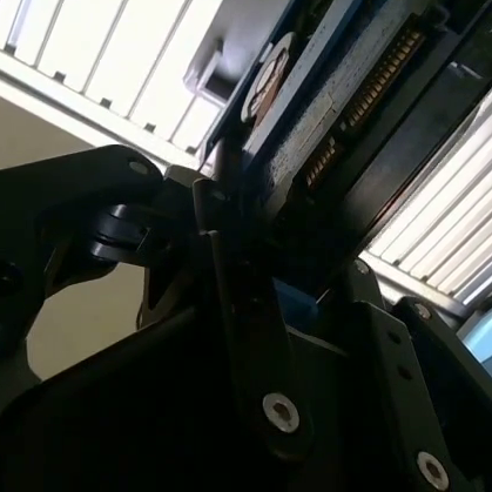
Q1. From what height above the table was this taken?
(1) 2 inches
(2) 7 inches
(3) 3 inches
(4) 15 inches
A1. 4

